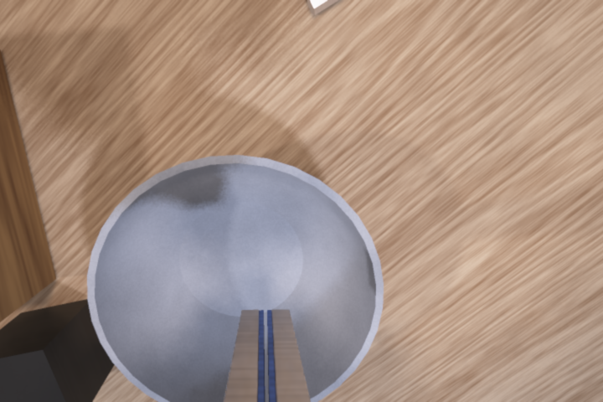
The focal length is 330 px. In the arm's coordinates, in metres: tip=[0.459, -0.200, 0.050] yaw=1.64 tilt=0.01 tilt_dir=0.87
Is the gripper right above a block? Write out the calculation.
Block: pixel (38, 359)
Going straight down, the gripper lands at: (263, 245)
Gap right in the image ~ -0.099 m
Gap up in the image ~ -0.035 m
Image right, in the arm's axes = (cos(yaw), sin(yaw)) = (cos(1.64), sin(1.64)) = (-0.069, 0.998)
Image up, in the arm's axes = (-sin(yaw), cos(yaw)) = (-0.998, -0.069)
Move = gap right * image right + gap up * image up = -0.099 * (-0.069, 0.998) + (-0.035) * (-0.998, -0.069) = (0.042, -0.096) m
New position = tip + move = (0.459, -0.200) + (0.042, -0.096) = (0.501, -0.296) m
Distance to move = sqrt(0.042**2 + (-0.096)**2) = 0.105 m
Lined up (within 0.02 m)? 0.105 >= 0.02, so no
